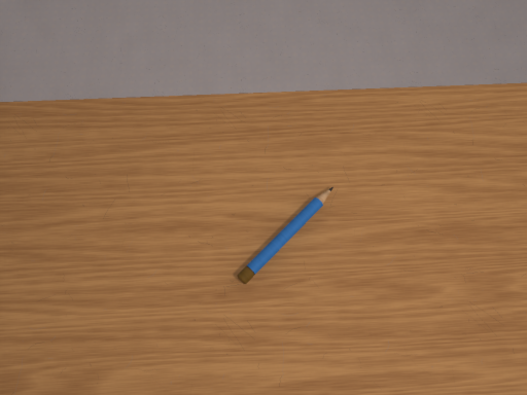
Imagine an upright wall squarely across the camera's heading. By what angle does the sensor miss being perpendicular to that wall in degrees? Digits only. 23
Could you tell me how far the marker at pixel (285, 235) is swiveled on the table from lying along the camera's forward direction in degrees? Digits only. 42
